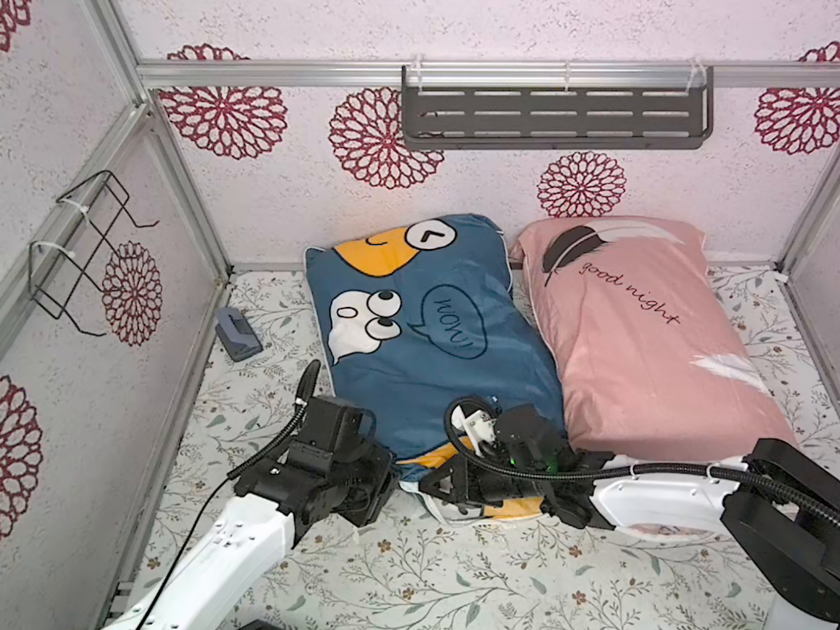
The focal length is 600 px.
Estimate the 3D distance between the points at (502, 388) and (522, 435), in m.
0.275
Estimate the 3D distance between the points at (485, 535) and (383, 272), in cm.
50.4
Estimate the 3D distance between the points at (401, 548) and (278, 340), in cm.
46.6
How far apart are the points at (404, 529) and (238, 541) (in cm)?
40.2
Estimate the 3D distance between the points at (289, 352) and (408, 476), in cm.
40.7
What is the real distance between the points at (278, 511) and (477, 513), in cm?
40.7
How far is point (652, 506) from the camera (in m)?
0.592
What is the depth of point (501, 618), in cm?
81.5
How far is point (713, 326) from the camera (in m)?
0.954
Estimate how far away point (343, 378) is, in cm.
99.0
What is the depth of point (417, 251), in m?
1.119
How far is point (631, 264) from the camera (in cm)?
104.3
